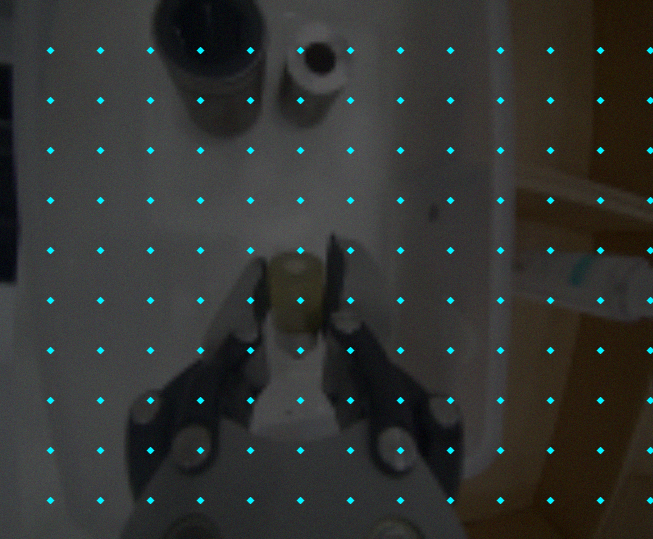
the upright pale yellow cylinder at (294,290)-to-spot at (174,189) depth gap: 7.0 cm.
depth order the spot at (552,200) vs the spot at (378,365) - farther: The spot at (552,200).
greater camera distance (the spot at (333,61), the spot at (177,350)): The spot at (177,350).
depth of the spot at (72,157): 15.9 cm.
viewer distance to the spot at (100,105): 15.8 cm.
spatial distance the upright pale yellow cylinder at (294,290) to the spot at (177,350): 13.8 cm.
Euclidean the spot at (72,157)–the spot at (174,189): 6.9 cm.
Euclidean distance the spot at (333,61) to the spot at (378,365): 15.7 cm.
